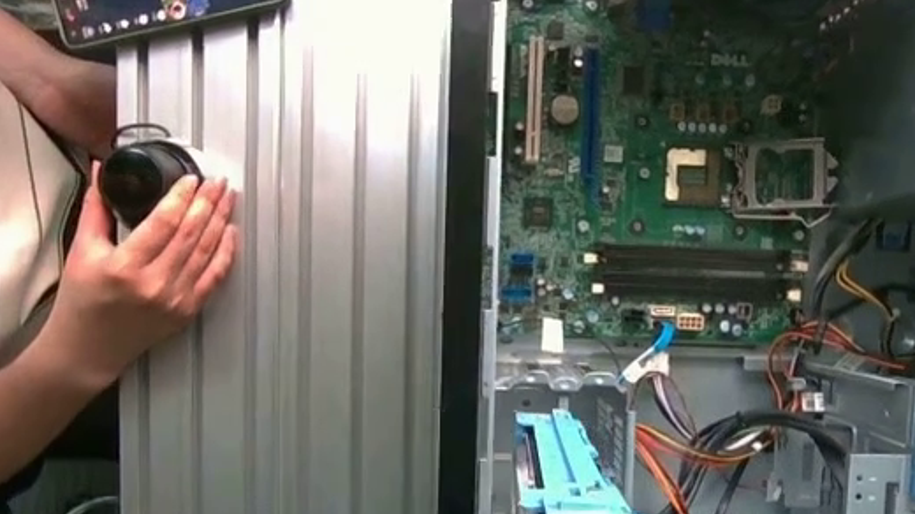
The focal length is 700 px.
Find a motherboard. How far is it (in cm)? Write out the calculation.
Position in the image: (667, 185)
Edge pixels: (661, 321), (674, 8)
Size in pixels = √((674 − 661)² + (321 − 8)²) = 313 px
Actual size ≈ 22.2 cm
Depth = focal length × actual size ÷ size in pixels = 700 × 22.2 ÷ 313 = 49.6 cm
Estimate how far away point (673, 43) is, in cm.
49.3
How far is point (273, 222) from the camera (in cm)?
50.9
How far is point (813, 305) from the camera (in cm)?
50.2
